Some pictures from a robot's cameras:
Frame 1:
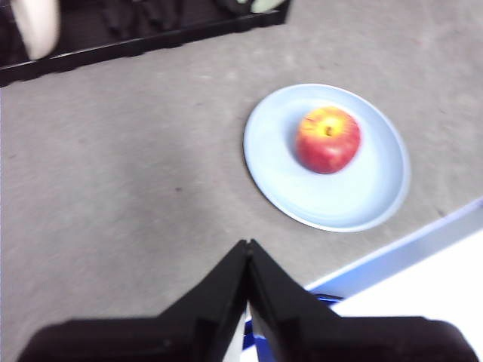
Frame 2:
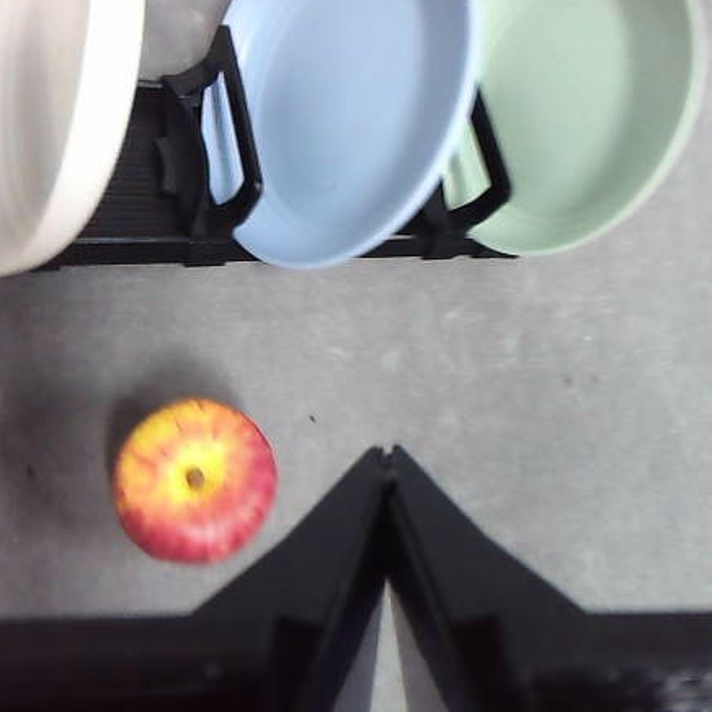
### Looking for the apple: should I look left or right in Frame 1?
right

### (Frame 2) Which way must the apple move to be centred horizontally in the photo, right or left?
right

